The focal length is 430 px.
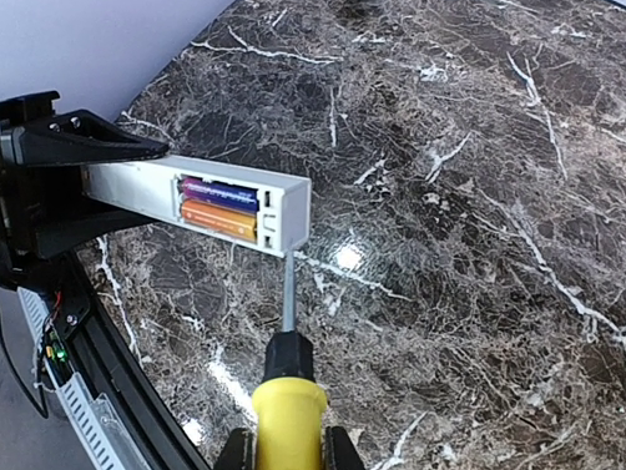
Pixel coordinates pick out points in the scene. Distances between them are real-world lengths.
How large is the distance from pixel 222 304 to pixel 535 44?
454 millimetres

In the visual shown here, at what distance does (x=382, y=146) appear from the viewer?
0.431 meters

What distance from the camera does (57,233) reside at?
203 millimetres

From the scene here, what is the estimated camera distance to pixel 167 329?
1.420ft

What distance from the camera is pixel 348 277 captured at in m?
0.389

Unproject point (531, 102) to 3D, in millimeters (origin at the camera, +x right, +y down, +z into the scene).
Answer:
(228, -135, 390)

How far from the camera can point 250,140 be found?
49.7 centimetres

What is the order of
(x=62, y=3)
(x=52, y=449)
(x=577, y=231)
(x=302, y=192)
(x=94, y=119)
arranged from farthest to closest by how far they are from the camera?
1. (x=62, y=3)
2. (x=52, y=449)
3. (x=577, y=231)
4. (x=94, y=119)
5. (x=302, y=192)

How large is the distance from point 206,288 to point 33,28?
0.463 meters

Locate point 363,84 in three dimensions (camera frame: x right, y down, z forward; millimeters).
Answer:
(60, -174, 472)

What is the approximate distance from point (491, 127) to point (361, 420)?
0.993 feet

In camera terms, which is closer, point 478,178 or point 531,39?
point 478,178

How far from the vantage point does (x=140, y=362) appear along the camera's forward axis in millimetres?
428

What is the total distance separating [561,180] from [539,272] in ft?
0.305

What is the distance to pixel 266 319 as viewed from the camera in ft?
1.310

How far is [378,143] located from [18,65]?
0.525 meters

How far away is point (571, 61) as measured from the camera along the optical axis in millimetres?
391

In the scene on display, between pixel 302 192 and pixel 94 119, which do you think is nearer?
pixel 302 192

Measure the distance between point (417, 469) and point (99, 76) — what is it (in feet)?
2.236

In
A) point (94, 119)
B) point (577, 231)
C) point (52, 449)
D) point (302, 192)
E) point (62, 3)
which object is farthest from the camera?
point (62, 3)

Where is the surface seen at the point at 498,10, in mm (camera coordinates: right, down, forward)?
(235, -277, 450)

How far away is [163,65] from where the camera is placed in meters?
0.671

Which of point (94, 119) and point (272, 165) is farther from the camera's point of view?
point (272, 165)
